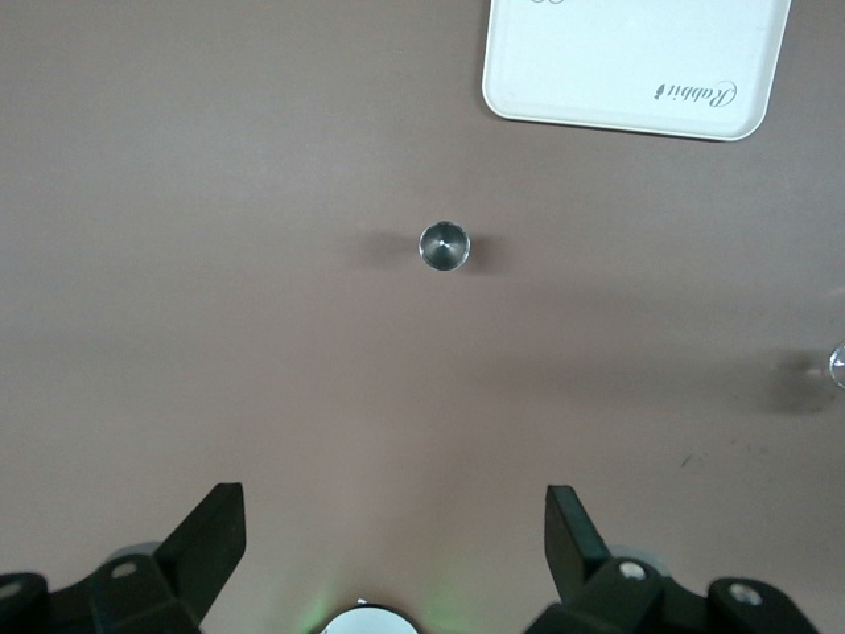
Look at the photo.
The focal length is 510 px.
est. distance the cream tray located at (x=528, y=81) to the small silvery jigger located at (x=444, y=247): 20 cm
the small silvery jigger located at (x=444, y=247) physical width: 6 cm
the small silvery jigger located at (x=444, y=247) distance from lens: 57 cm
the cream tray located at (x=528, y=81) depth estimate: 56 cm
